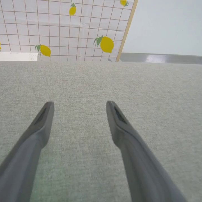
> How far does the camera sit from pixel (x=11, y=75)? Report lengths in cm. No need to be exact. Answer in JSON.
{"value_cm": 19}
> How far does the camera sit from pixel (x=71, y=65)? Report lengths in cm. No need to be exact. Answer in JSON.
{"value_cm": 25}
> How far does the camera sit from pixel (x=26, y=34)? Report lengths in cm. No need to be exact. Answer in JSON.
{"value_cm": 61}
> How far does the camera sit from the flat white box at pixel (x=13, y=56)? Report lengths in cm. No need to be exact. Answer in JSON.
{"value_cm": 61}
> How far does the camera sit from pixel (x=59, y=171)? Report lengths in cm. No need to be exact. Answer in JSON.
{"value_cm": 11}
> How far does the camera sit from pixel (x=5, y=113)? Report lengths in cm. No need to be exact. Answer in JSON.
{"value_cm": 14}
